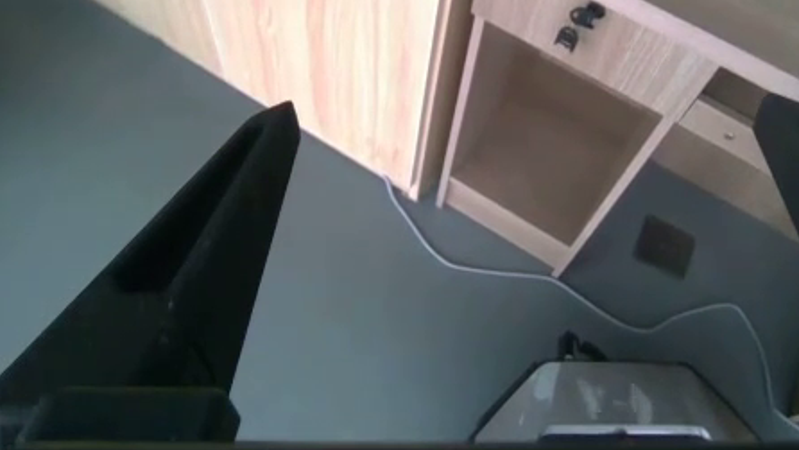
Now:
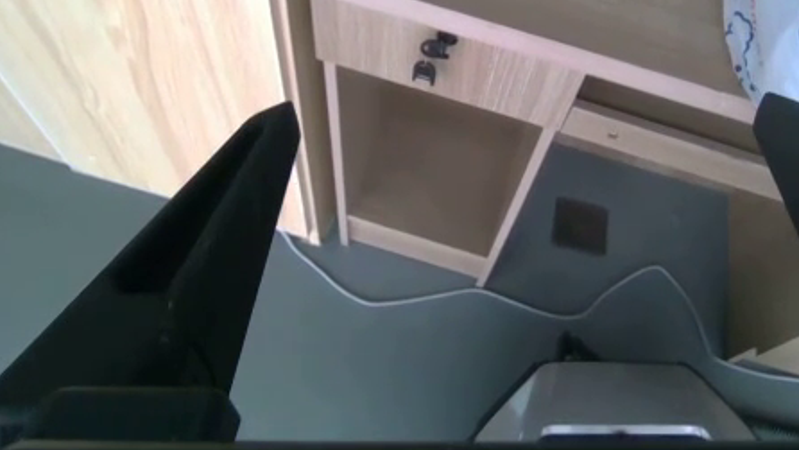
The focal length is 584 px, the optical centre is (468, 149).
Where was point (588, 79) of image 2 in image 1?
[720, 72]
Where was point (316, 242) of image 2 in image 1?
[414, 198]
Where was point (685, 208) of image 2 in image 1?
[776, 258]
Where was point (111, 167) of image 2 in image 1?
[260, 86]
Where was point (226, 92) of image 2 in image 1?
[382, 30]
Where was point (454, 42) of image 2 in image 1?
[602, 14]
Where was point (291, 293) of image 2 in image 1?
[382, 236]
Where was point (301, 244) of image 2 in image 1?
[401, 196]
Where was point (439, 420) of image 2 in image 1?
[491, 387]
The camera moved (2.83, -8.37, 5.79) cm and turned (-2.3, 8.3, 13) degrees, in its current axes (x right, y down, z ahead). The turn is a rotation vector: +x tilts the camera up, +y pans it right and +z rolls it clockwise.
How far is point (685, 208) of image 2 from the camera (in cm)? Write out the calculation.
Same point in image 1: (776, 258)
Lens distortion: small
With the camera's turn undone = (776, 258) rotated by (2.3, -8.3, -13) degrees = (687, 170)
Shift in y = 170 - 208 = -38 px
Pixels from centre = 170 - 149 = 21 px
Depth = (focal length * move down - pixels from centre * move ahead) / shift = (584 * (-8.37) - 21 * 5.79) / (-38) = (-4888.08 - 121.59) / (-38) = -5009.67 / (-38) = 131.8 cm
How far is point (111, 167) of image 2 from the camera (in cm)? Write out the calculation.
Same point in image 1: (260, 86)
Lens distortion: small
With the camera's turn undone = (260, 86) rotated by (2.3, -8.3, -13) degrees = (146, 119)
Shift in y = 119 - 167 = -48 px
Pixels from centre = 119 - 149 = -30 px
Depth = (focal length * move down - pixels from centre * move ahead) / shift = (584 * (-8.37) - (-30) * 5.79) / (-48) = (-4888.08 - (-173.7)) / (-48) = -4714.38 / (-48) = 98.2 cm
